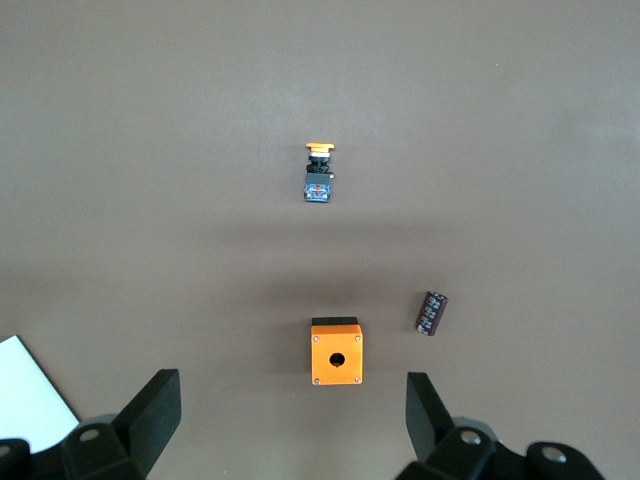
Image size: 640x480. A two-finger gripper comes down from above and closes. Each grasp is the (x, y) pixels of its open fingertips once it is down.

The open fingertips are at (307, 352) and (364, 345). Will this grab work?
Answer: Yes

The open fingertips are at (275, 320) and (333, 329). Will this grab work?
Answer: No

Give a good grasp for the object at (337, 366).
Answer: [[306, 350], [366, 348]]

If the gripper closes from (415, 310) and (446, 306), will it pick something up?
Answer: Yes

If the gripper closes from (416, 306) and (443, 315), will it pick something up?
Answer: Yes

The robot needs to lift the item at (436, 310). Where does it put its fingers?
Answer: [[414, 306], [443, 319]]

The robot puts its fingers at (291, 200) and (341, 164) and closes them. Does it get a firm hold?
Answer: Yes

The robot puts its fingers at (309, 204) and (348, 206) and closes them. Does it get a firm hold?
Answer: No

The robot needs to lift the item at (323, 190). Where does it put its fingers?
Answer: [[299, 170], [338, 174]]

